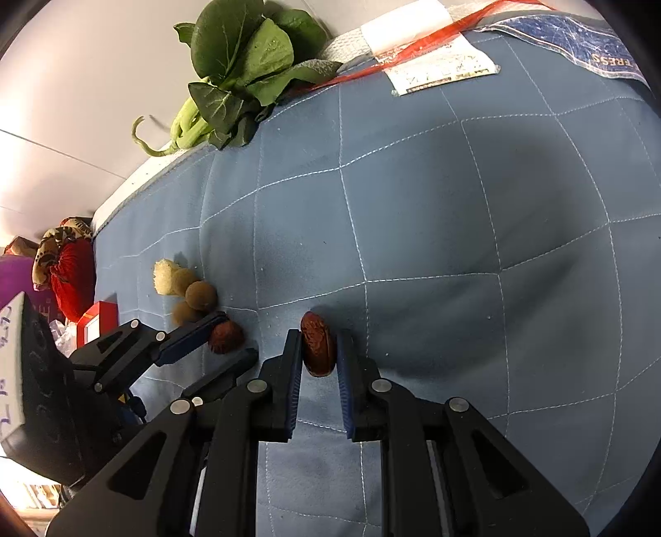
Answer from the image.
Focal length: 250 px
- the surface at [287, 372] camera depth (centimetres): 8.7
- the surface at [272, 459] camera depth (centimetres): 12.1
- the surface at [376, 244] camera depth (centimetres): 11.2
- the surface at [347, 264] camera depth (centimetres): 11.8
